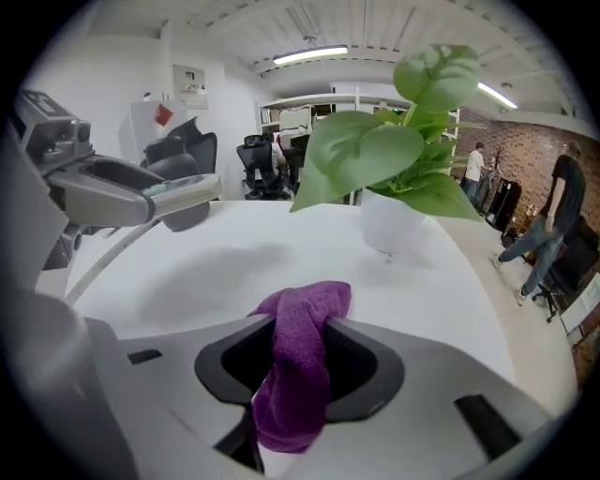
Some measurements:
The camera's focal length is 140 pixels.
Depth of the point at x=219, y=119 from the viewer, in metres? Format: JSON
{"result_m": 1.438}
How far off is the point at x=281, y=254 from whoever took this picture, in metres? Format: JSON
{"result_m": 0.204}
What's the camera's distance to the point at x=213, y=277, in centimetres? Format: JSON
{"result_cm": 17.3}
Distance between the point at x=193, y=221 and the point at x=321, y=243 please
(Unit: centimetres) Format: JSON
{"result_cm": 31.1}
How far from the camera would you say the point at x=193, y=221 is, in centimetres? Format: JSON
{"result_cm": 29.7}
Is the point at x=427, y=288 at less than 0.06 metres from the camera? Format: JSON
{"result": false}
